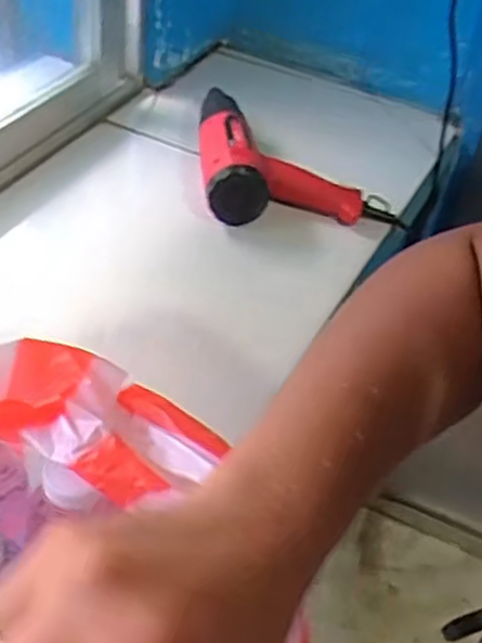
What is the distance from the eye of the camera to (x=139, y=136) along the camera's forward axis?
105.9cm

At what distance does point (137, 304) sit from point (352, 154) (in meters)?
0.495

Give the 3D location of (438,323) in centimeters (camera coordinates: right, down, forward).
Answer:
(8.7, 0.1, 35.3)

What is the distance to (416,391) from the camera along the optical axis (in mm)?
333

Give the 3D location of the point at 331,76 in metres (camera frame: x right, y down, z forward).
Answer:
(0.136, -0.367, 1.224)

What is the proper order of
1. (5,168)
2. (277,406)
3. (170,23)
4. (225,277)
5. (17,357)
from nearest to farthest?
(277,406) → (17,357) → (225,277) → (5,168) → (170,23)

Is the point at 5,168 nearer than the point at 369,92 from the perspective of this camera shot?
Yes

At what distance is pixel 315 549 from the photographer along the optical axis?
267mm

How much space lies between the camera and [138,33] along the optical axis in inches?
43.66

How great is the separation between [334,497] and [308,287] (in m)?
0.603

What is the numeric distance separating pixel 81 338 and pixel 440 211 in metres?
0.675

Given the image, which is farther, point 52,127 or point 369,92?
point 369,92

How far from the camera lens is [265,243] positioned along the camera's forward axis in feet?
2.955

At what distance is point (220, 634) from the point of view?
21.0cm

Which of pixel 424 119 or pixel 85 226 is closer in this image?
pixel 85 226

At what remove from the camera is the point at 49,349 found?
0.360 metres

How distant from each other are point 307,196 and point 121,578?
0.779 meters

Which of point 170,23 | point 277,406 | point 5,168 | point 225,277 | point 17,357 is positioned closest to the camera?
point 277,406

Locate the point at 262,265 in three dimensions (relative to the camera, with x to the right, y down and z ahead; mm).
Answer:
(24, -62, 877)

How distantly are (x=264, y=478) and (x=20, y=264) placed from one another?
654 millimetres

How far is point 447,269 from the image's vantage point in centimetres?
37.5

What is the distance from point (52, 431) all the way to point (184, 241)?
0.560 meters

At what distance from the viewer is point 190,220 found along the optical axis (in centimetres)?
91.7
